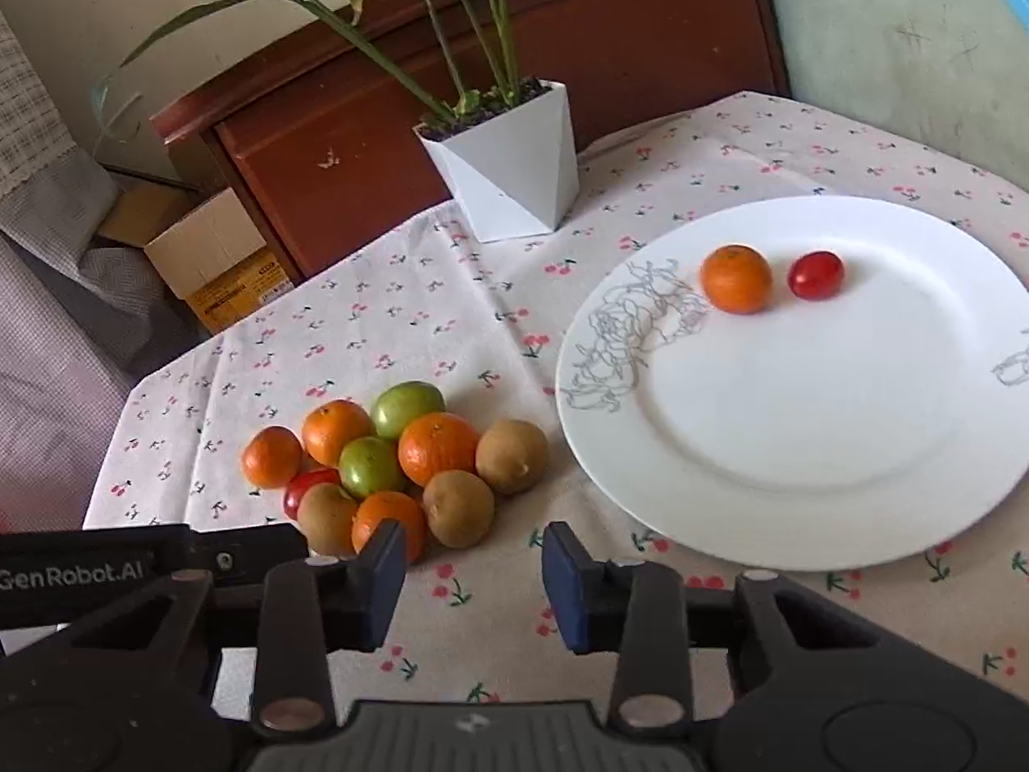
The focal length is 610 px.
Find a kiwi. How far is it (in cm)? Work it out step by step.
Pixel: (512, 448)
Opposite edges: (486, 481), (539, 428)
Apparent size = sqrt((539 - 486)^2 + (481 - 428)^2) = 75 px
Physical size: about 2.8 cm
Depth = focal length * physical size / apparent size = 610 * 2.8 / 75 = 22.8 cm
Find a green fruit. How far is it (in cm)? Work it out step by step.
Pixel: (412, 399)
Opposite edges: (374, 425), (436, 387)
Apparent size = sqrt((436 - 374)^2 + (425 - 387)^2) = 73 px
Physical size: about 3.2 cm
Depth = focal length * physical size / apparent size = 610 * 3.2 / 73 = 26.7 cm
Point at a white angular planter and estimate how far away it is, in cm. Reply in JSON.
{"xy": [512, 174], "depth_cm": 35.3}
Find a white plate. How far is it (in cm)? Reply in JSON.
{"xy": [854, 429], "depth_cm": 18.2}
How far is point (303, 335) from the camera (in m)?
0.403
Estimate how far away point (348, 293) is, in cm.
42.7
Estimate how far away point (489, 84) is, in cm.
40.4
